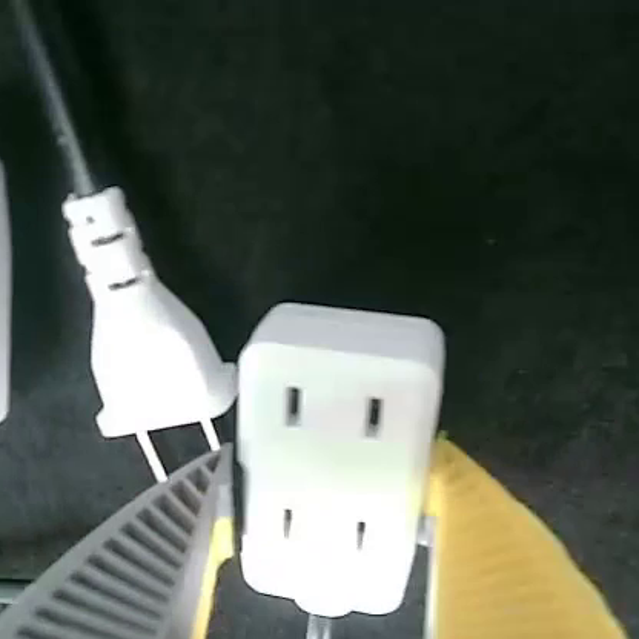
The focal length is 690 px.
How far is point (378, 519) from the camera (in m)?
0.12
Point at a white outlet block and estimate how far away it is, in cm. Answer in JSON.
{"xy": [338, 444], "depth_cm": 11.7}
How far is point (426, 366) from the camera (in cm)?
11.0
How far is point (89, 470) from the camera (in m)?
0.17
